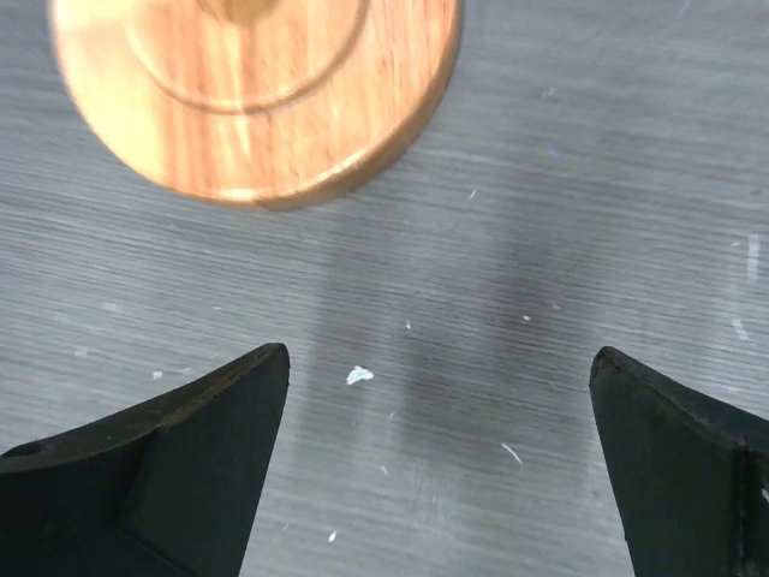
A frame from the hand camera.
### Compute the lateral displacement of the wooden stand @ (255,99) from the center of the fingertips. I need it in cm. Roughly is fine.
left: 6

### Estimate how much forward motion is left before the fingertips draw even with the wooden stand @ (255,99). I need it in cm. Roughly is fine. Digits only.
9

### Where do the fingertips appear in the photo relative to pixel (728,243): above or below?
below

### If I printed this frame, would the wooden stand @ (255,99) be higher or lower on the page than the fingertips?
higher

